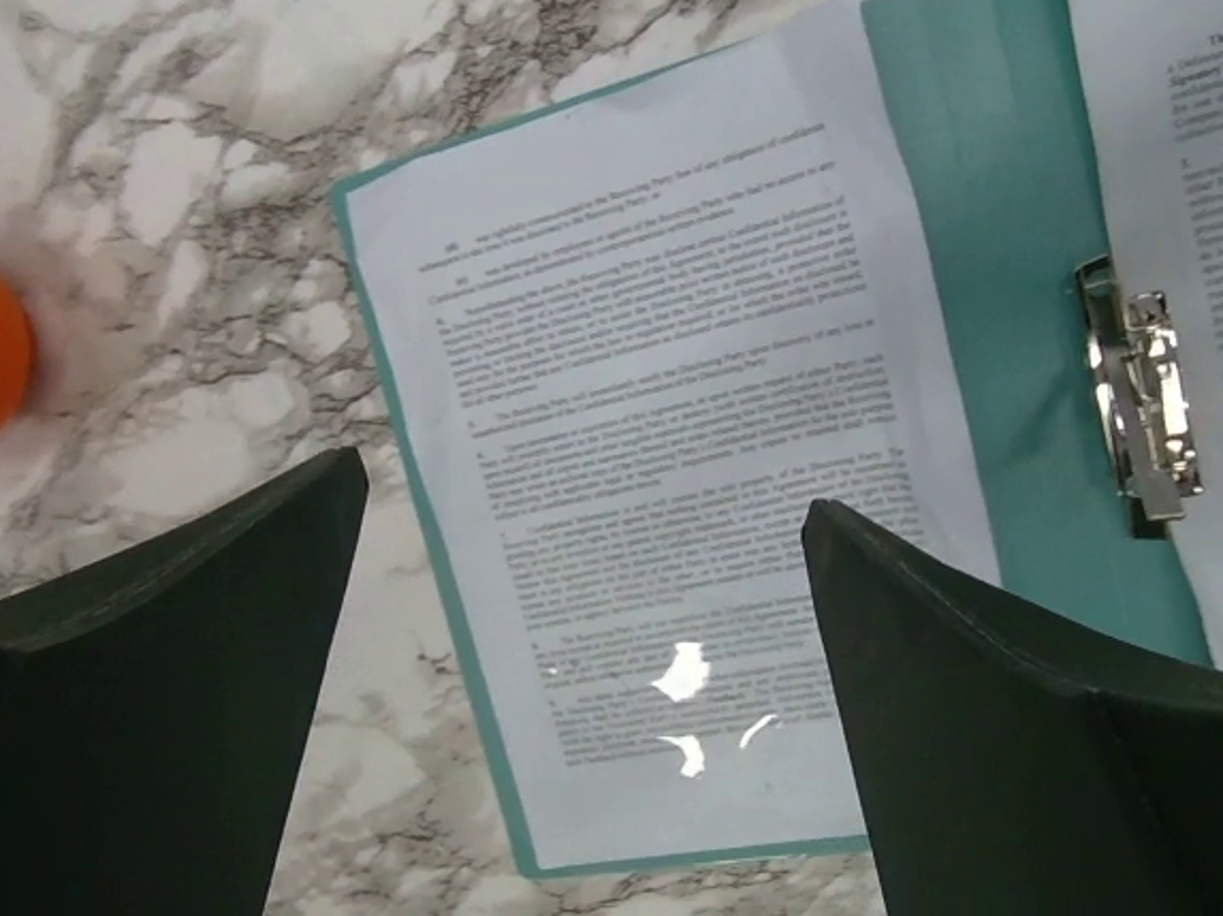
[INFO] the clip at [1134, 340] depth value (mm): 275
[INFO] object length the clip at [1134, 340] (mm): 81
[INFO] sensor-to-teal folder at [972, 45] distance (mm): 279
